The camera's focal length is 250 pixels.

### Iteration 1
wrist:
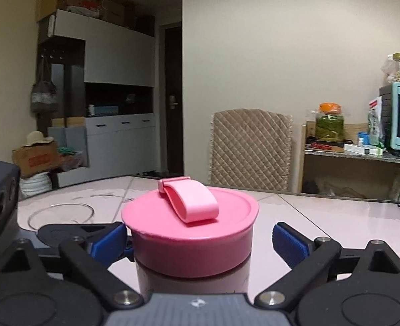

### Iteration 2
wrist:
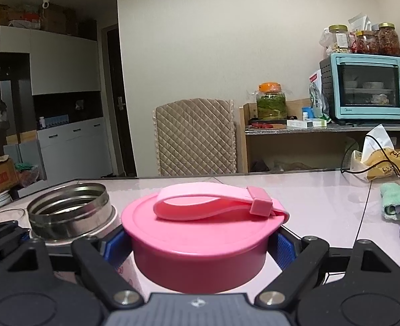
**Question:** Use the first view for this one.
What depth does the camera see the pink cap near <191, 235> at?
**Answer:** 4.7 in

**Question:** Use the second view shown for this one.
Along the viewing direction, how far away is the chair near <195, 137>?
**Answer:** 49.5 in

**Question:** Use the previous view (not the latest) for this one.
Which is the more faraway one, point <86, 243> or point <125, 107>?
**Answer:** point <125, 107>

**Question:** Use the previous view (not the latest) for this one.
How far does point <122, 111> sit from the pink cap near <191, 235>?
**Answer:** 116.6 in

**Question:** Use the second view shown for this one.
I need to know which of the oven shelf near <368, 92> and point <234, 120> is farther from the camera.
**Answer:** point <234, 120>

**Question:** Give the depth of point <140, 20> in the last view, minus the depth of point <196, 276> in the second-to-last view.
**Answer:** 46.5 in

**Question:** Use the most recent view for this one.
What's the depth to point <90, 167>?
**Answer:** 104.3 in

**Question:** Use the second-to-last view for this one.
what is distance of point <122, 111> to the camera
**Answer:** 112.5 in

